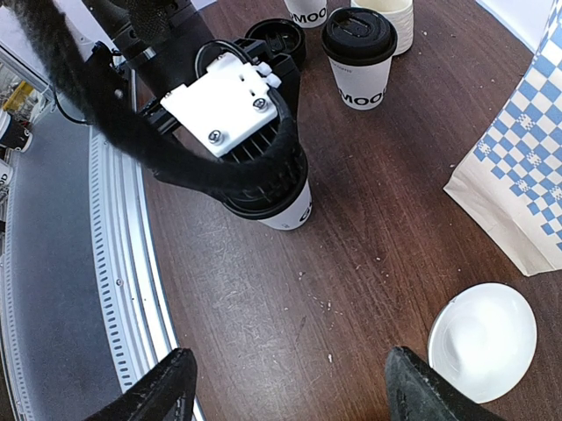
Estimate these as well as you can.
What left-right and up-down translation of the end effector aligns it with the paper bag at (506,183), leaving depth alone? Slide 19.1 cm right and 2.2 cm up.
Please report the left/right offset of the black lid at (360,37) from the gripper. Maybe 7.7 cm right.
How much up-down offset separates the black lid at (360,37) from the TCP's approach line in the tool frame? About 14.4 cm up.
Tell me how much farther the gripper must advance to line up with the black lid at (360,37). Around 26.3 cm to go.
